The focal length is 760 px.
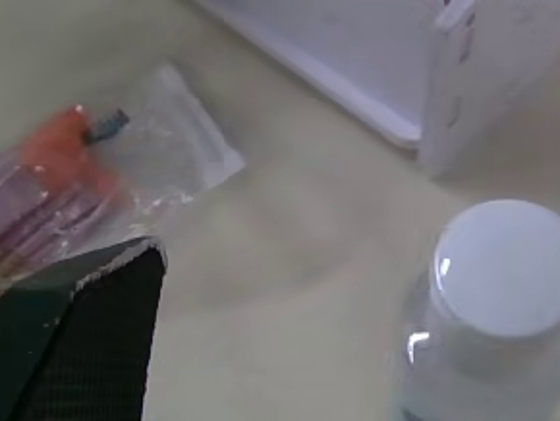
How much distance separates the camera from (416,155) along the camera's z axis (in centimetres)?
24.7

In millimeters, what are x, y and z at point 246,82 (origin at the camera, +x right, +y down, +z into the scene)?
(-11, -45, 269)

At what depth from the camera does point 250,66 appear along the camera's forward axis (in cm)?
27.3

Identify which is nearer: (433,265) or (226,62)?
(433,265)

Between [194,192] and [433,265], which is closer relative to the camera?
[433,265]

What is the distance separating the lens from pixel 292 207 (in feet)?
0.788

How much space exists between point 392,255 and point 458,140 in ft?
0.145

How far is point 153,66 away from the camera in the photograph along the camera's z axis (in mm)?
275

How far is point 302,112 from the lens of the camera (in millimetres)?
260

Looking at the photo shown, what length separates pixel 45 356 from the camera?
2.69 inches

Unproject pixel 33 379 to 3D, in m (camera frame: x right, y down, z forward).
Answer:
(-0.021, 0.014, 0.066)

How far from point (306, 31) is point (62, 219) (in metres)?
0.097

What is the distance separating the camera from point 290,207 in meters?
0.240

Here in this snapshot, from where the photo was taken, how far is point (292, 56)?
26.0 cm

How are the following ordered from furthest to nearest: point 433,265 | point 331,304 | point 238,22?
point 238,22
point 331,304
point 433,265

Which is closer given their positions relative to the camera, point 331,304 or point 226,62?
point 331,304

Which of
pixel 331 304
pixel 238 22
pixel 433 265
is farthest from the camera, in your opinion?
pixel 238 22

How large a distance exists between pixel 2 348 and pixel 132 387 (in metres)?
0.022

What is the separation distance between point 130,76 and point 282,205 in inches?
3.06

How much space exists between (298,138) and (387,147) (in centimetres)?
3.0

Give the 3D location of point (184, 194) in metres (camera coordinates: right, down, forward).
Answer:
(-0.030, -0.005, 0.245)

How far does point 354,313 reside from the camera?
220 mm

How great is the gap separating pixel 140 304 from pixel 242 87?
181 mm
